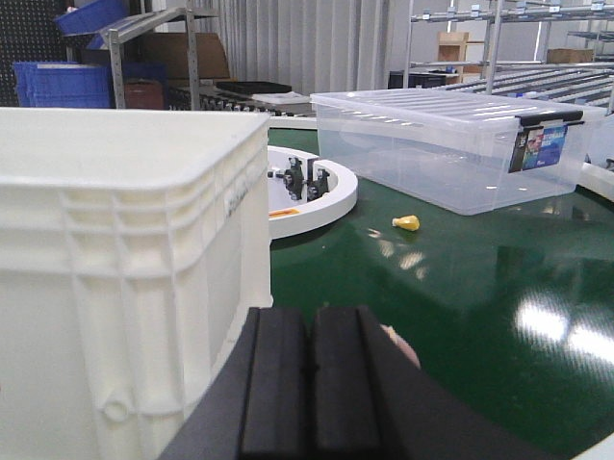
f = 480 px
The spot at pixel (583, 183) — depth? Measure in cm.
102.7

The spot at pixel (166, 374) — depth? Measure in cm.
29.1

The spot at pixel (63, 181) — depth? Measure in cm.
24.4

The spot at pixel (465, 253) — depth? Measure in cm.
71.6

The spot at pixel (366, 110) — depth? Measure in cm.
104.2

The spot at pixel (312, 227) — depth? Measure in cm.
78.1

